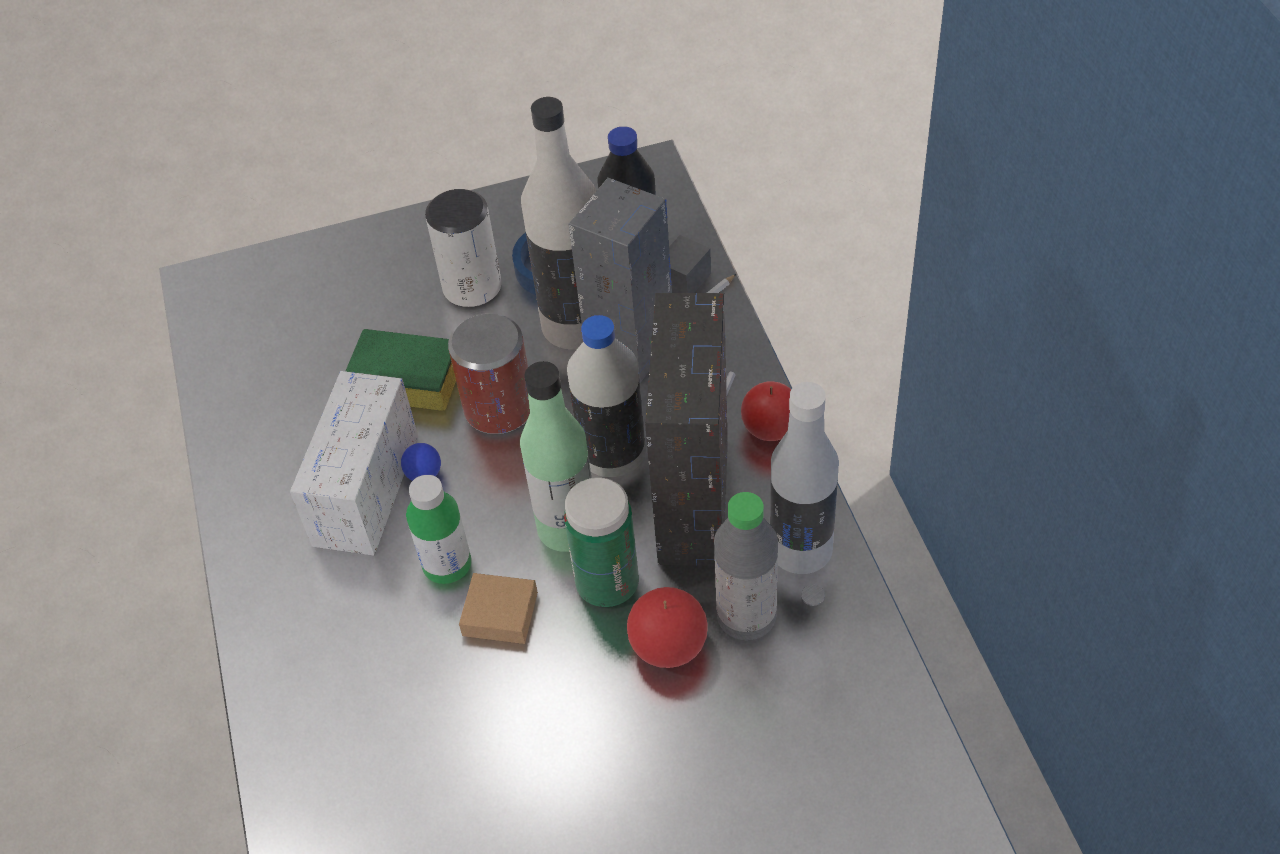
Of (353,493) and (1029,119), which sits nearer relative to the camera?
(353,493)

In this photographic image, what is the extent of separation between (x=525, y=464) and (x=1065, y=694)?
38.64 inches

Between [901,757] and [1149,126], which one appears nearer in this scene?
[901,757]

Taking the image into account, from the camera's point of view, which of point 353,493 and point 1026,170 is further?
point 1026,170

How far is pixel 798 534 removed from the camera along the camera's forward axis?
1.409 m

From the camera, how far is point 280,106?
127.79 inches

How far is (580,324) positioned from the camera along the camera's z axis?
5.320 feet

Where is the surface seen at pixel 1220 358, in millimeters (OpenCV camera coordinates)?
(537, -63, 1429)

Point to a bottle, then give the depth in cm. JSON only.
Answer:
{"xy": [437, 531], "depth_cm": 141.1}

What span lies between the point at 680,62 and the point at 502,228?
1.600m

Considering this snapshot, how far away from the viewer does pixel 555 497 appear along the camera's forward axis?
55.95 inches

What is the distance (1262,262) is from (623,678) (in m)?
0.665

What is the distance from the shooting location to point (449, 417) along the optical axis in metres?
1.604

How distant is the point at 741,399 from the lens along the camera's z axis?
5.236ft

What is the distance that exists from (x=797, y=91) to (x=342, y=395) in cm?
189.9

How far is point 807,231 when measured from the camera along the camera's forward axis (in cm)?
292.9

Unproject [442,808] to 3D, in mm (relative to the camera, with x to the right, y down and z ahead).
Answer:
(-171, 330, 1336)

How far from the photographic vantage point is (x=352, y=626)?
1455 millimetres
